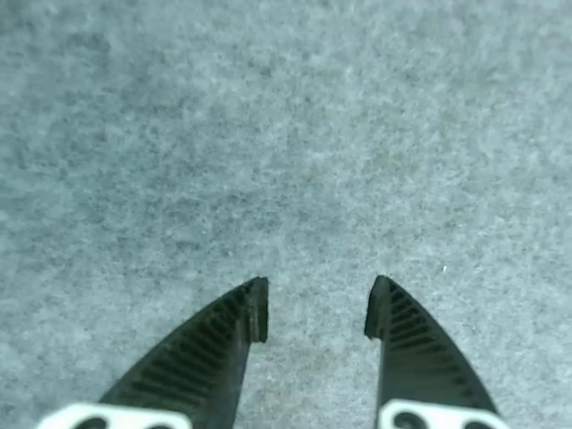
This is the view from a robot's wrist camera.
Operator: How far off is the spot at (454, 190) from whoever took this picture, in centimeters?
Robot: 14.0
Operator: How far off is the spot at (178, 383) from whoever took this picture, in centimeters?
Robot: 8.1
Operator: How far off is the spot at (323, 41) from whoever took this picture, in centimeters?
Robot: 13.1
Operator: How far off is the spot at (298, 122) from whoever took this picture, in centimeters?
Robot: 13.6
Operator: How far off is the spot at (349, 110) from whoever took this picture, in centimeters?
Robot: 13.5
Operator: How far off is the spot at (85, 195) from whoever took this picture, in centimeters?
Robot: 13.9
